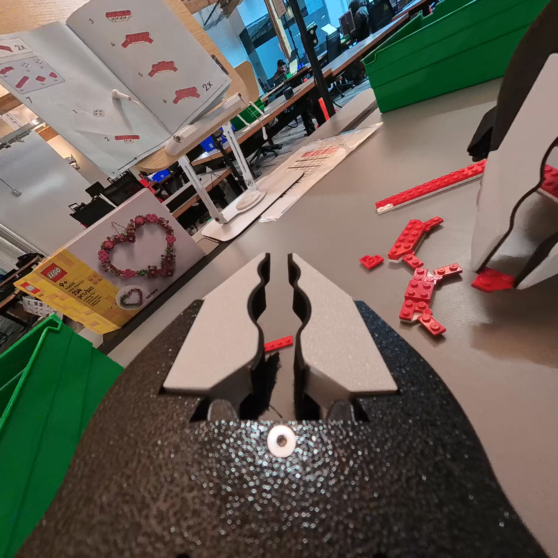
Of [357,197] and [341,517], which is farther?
[357,197]

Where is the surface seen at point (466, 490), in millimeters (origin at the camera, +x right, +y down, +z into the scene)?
(37, 41, 46)

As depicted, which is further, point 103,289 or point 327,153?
point 327,153

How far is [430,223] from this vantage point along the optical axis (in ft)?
0.691

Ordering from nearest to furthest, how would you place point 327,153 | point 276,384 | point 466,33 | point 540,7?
point 276,384, point 540,7, point 466,33, point 327,153

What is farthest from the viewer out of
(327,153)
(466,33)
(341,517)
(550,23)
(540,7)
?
(327,153)

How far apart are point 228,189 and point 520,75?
2463mm

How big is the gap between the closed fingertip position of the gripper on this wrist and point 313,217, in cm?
20.5

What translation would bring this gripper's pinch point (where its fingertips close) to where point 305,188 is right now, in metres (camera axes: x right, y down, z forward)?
(0.047, -0.149, 0.272)

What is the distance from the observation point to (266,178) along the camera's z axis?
22.53 inches

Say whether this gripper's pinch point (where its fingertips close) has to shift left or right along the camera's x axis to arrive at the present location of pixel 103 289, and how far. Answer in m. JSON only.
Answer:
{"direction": "left", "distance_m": 0.274}

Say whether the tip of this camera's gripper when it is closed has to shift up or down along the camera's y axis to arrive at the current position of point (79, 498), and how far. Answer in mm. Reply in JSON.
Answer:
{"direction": "down", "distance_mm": 57}

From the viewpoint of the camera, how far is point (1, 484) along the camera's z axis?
0.383ft

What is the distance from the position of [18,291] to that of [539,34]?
14.983 ft

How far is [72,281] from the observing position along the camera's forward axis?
340 mm

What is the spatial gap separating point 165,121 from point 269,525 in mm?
448

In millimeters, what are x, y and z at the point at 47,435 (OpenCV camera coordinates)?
(-153, 103, 154)

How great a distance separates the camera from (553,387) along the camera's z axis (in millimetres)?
112

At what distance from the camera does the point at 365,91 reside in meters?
0.707

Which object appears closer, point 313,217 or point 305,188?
point 313,217

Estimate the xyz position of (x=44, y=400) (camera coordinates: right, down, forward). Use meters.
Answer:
(-0.171, 0.089, 0.170)

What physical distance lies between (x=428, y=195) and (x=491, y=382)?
0.195m

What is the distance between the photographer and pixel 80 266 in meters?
0.340

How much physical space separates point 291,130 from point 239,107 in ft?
17.430

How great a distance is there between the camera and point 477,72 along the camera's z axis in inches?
14.18

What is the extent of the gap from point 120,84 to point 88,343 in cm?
35.1

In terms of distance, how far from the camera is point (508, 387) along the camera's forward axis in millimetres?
119
